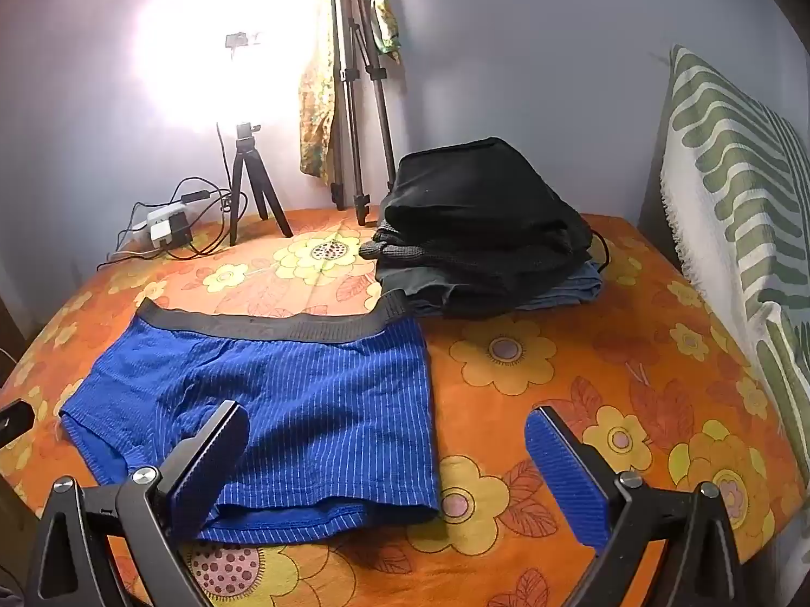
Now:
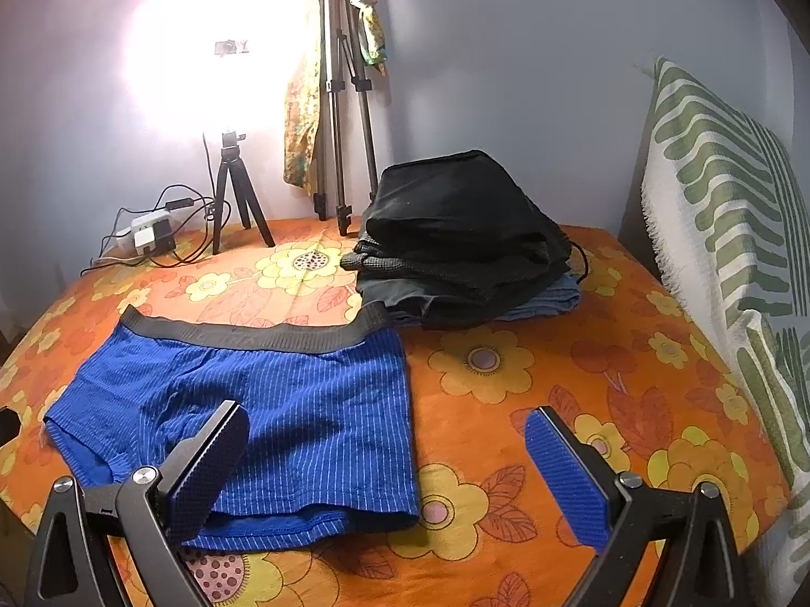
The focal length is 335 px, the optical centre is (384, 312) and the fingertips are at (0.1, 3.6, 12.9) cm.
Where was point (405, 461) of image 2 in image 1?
[425, 453]
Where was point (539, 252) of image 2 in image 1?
[561, 240]
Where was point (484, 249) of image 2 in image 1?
[504, 238]
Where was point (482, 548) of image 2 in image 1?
[502, 543]
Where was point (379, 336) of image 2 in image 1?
[399, 326]
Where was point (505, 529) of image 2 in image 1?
[526, 523]
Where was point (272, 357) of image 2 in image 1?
[291, 348]
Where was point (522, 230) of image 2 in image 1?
[542, 218]
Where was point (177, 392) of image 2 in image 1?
[194, 383]
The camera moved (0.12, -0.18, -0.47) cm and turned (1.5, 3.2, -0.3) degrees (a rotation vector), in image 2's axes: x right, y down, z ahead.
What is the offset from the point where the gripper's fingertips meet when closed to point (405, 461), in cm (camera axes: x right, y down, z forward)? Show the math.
Match in image 1: (425, 453)
Lens distortion: small
Corrected for the turn = (425, 453) rotated by (-1.5, -3.2, 0.3) degrees = (406, 463)
Parallax in y = 463 - 461 = 2 px, too small to triangulate
Depth by eye: about 21.4 cm
Right of the camera: about 1.4 cm
Down from the camera: about 10.3 cm
From the fingertips = (right, down, depth) - fingertips = (1.4, 10.3, 21.4) - (0.1, 3.6, 12.9) = (1.3, 6.7, 8.5) cm
Between the fingers? no
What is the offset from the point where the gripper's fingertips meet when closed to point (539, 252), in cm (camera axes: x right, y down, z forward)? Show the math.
Match in image 1: (561, 240)
Lens distortion: too large to triangulate
Depth by eye: about 31.1 cm
Right of the camera: about 15.8 cm
Down from the camera: about -6.1 cm
From the fingertips = (right, down, depth) - fingertips = (15.8, -6.1, 31.1) - (0.1, 3.6, 12.9) = (15.7, -9.7, 18.2) cm
Between the fingers? no
